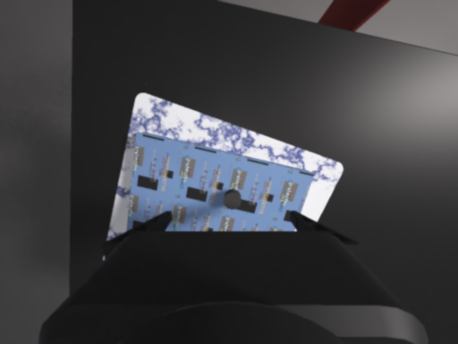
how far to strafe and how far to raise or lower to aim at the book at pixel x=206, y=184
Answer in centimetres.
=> left: 2.9, up: 0.9
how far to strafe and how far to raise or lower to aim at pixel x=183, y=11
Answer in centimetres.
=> left: 5.1, up: 19.5
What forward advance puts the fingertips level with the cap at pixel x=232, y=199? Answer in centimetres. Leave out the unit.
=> 4.1
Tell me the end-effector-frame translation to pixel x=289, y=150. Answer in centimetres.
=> right: 7.2, up: 4.8, forward: 7.3
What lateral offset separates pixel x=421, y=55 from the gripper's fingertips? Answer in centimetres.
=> right: 20.2
